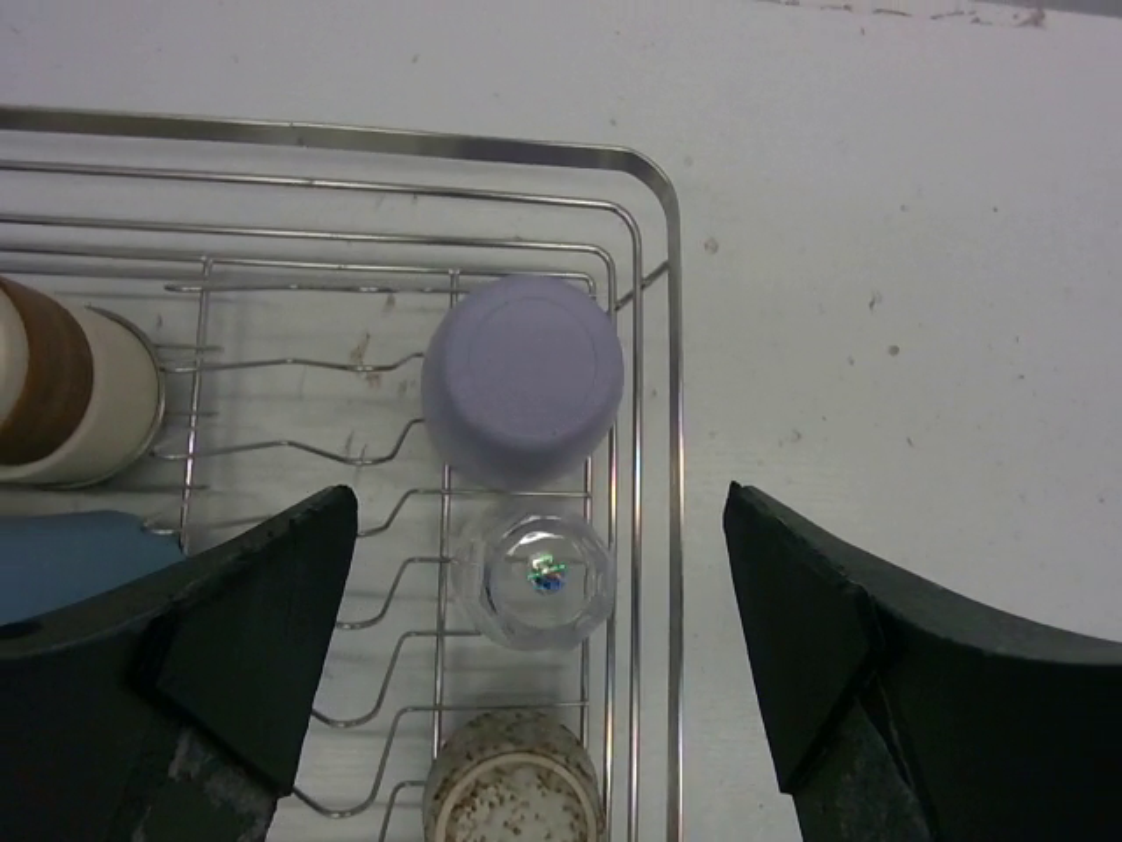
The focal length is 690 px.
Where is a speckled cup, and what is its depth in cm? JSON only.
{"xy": [512, 779], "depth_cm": 24.5}
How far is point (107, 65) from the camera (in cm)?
33.1
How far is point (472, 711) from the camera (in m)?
0.307
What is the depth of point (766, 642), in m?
0.125
